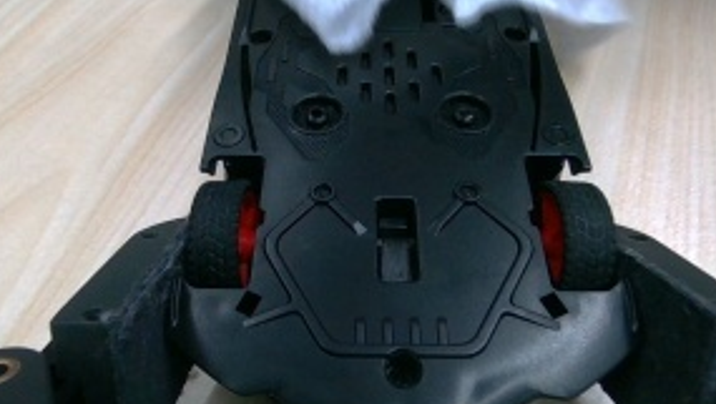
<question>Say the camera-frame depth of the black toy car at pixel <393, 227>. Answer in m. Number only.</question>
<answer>0.081</answer>
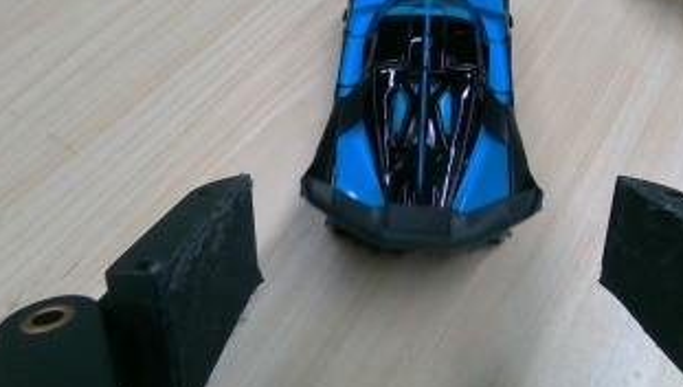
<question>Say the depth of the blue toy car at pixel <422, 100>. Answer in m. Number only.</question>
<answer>0.152</answer>
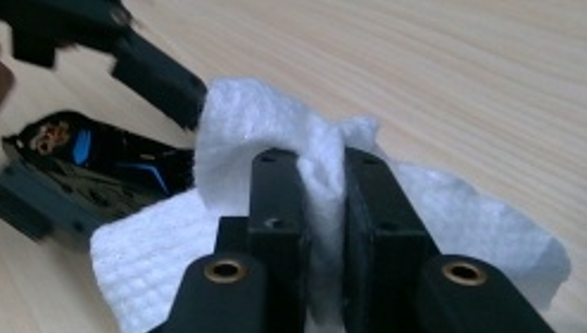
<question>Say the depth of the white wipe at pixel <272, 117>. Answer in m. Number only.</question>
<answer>0.103</answer>
